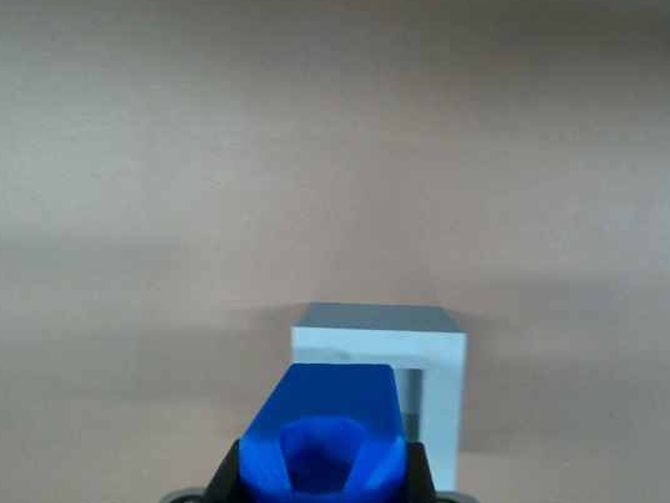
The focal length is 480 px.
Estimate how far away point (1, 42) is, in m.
0.300
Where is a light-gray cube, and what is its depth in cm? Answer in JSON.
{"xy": [419, 340], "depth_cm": 25.0}
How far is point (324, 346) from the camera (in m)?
0.249
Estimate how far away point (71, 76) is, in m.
0.304
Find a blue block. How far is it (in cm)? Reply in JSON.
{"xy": [323, 451], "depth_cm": 14.4}
